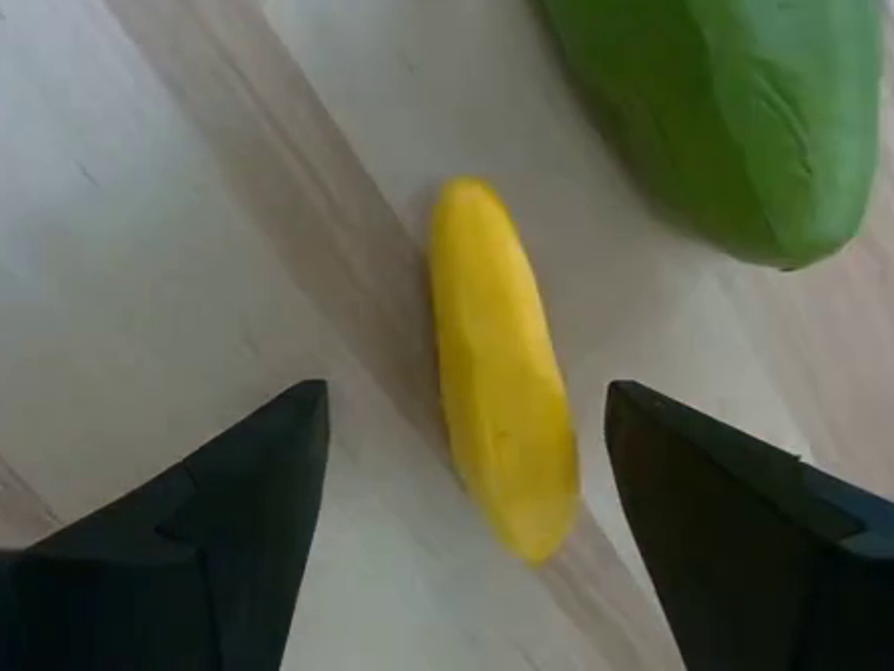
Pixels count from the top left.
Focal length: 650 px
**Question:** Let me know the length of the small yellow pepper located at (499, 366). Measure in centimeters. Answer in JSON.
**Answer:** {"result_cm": 6.5}

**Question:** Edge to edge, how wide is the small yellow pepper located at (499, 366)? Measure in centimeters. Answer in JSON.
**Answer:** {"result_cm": 1.8}

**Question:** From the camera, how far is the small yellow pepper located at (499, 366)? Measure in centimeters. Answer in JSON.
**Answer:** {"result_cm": 10.0}

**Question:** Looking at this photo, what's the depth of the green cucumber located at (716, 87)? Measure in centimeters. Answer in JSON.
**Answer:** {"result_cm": 8.5}

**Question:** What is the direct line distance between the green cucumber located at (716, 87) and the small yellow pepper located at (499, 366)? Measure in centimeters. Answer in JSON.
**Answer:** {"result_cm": 4.9}

